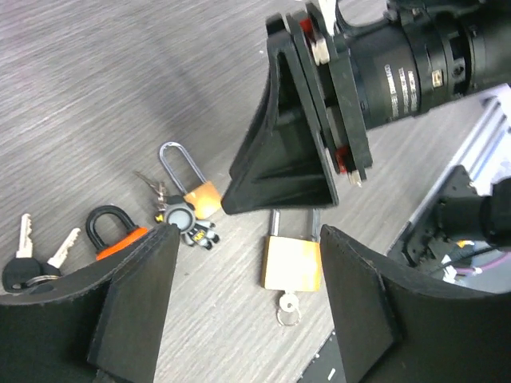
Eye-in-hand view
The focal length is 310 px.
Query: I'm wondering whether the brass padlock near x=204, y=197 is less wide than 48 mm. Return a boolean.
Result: true
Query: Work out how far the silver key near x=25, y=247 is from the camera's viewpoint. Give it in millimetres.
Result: ~217 mm
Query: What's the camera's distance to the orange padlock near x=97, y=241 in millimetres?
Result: ~233 mm
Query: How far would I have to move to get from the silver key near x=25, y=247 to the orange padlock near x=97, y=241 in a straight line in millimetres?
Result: ~45 mm
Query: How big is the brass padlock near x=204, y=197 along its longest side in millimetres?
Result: ~74 mm
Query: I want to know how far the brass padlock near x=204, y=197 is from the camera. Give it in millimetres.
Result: ~276 mm
